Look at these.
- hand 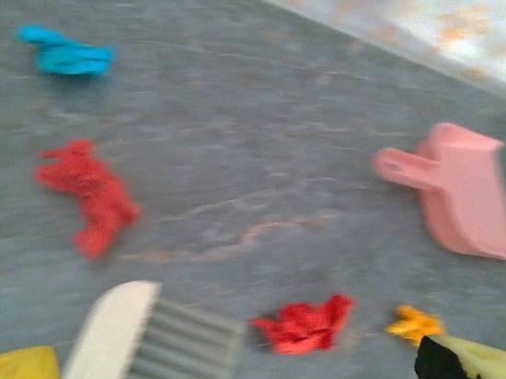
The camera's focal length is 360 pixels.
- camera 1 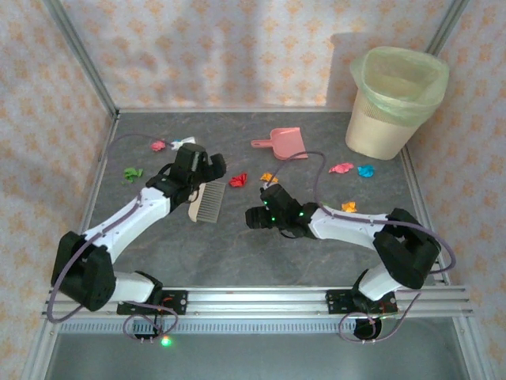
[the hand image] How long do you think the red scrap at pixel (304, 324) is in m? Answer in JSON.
{"result_m": 0.061}

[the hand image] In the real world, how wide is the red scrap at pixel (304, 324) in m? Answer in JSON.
{"result_m": 0.034}

